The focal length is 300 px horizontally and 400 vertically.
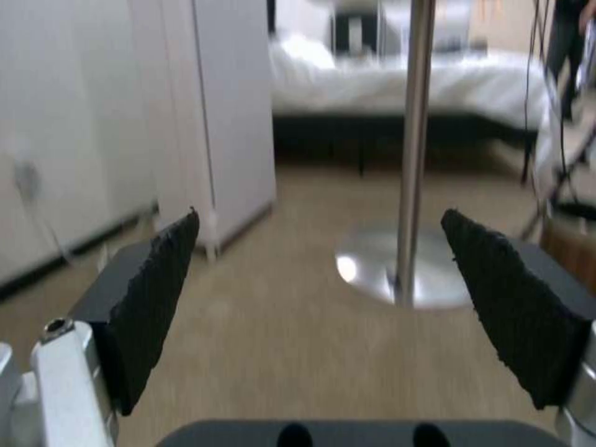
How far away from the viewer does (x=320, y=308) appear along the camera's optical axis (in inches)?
34.48

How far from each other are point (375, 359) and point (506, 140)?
137.6 centimetres

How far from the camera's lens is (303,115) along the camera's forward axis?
193.6 cm

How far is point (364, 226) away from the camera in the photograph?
4.261ft

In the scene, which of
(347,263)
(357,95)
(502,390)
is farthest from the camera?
(357,95)

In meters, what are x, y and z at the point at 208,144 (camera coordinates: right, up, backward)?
(-0.306, 0.194, -1.027)

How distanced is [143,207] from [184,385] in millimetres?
993

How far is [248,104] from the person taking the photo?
1207 millimetres

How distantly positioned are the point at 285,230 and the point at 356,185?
25.15 inches

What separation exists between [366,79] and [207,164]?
1108 millimetres

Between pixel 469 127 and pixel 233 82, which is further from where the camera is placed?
pixel 469 127

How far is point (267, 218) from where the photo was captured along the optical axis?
4.717 ft

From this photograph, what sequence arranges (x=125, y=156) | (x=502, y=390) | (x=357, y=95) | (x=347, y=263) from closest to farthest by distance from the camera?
(x=502, y=390) → (x=347, y=263) → (x=125, y=156) → (x=357, y=95)

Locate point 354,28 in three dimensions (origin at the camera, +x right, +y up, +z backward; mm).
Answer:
(789, 2036, -4242)

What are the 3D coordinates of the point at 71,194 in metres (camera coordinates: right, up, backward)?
(-0.874, 0.075, -1.143)

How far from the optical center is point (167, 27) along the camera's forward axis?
930 millimetres

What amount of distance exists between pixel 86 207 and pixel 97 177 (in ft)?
0.337

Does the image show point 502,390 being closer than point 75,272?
Yes

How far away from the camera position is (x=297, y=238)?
1.250 meters

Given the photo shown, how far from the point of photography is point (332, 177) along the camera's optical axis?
191.3cm

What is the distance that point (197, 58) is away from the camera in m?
0.934

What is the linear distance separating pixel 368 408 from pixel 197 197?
2.511 feet

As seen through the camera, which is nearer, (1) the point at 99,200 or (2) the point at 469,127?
(1) the point at 99,200
